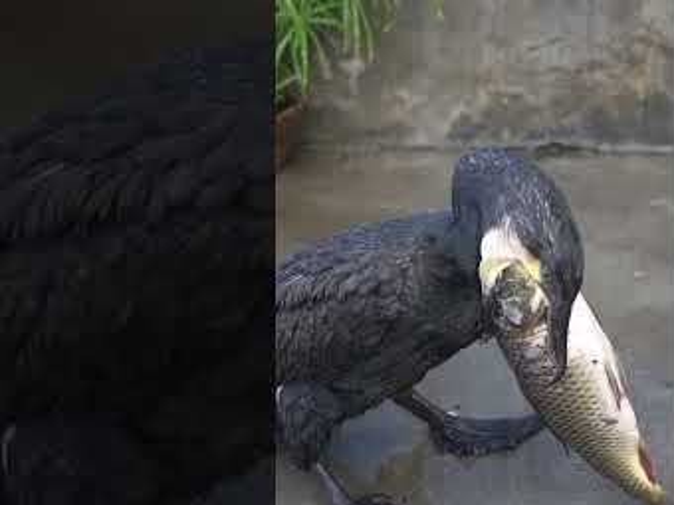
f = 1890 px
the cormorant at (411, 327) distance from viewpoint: 2047mm
